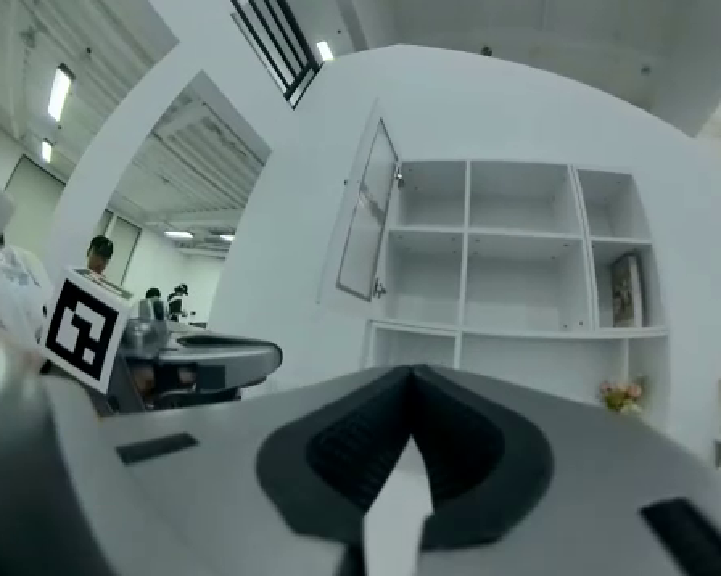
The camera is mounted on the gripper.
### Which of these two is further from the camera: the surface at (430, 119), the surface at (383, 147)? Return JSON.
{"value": "surface at (430, 119)"}

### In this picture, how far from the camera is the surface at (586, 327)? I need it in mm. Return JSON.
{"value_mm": 538}

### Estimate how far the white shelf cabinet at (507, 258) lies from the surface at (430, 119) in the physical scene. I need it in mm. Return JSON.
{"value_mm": 984}

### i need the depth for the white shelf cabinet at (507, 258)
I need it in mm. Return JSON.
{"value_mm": 840}

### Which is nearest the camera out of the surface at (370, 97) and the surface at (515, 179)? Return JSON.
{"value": "surface at (515, 179)"}

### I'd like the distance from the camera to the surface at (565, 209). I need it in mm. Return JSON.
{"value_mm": 673}

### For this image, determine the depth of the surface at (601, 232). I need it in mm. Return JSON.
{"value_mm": 698}

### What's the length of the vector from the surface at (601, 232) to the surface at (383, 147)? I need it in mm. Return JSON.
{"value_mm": 977}

